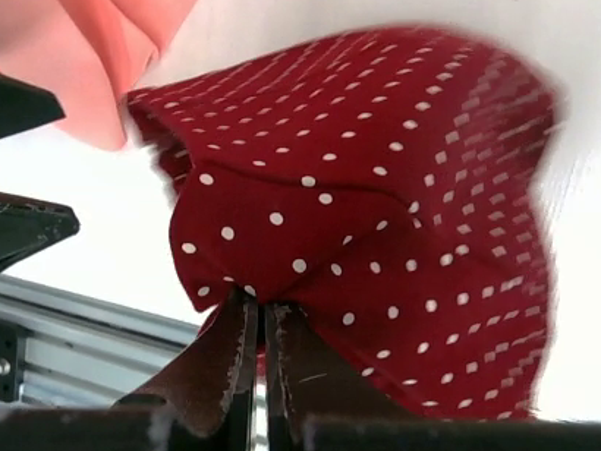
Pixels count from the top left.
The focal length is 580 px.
depth from camera for the surface at (66, 347)
Around 46.2 centimetres
depth from camera for the surface at (97, 283)
Around 45.7 centimetres
depth from camera for the surface at (147, 233)
Around 44.7 centimetres
depth from camera for the surface at (98, 27)
Around 37.9 centimetres
depth from camera for the surface at (546, 8)
Around 38.1 centimetres
